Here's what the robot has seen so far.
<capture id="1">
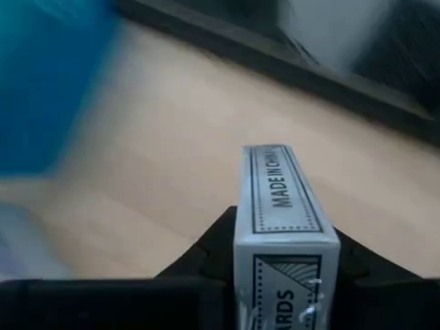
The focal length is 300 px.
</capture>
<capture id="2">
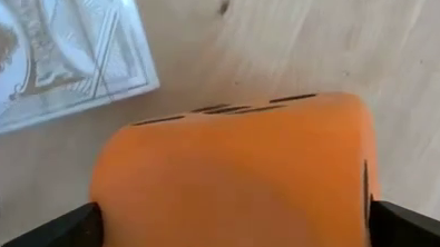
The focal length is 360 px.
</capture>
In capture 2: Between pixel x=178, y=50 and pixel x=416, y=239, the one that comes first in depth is pixel x=416, y=239.
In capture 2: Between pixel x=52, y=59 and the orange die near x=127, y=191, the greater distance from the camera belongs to pixel x=52, y=59.
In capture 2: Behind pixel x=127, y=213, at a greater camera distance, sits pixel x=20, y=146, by 4.3 cm.
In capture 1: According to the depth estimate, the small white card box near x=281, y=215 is 6.1 cm from the camera.
